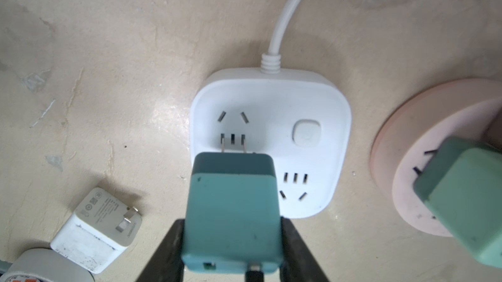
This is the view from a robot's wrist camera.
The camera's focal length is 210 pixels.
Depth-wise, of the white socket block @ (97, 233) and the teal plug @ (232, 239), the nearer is the teal plug.
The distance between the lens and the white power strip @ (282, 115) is 12.4 cm.
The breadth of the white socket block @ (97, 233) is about 5.0 cm.
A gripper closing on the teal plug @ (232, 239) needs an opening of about 3.8 cm.
